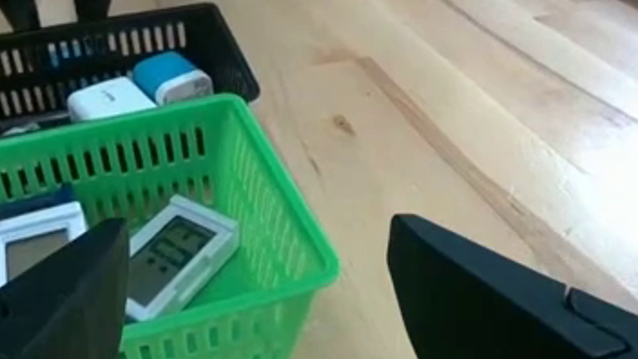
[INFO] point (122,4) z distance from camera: 47 centimeters
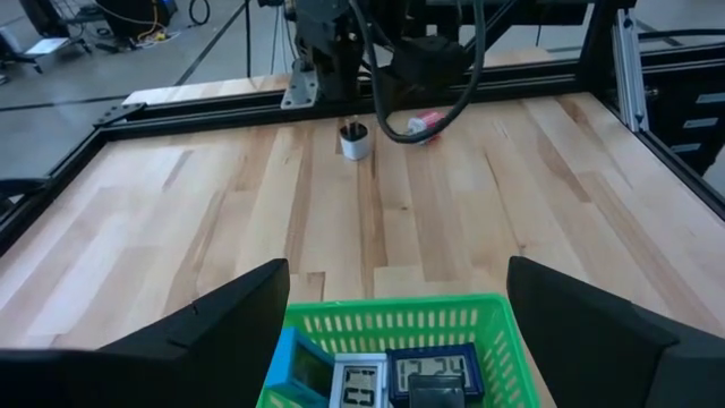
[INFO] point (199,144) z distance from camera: 52 centimeters
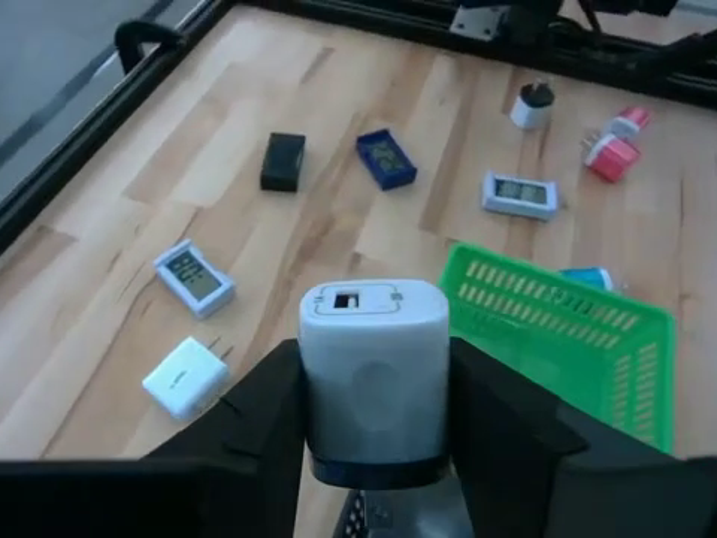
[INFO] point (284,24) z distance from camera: 59 centimeters
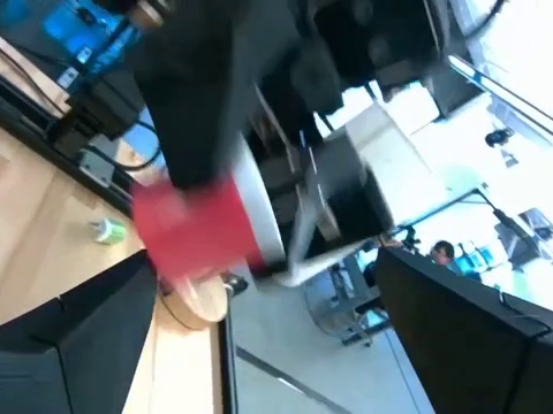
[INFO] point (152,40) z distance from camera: 12 centimeters
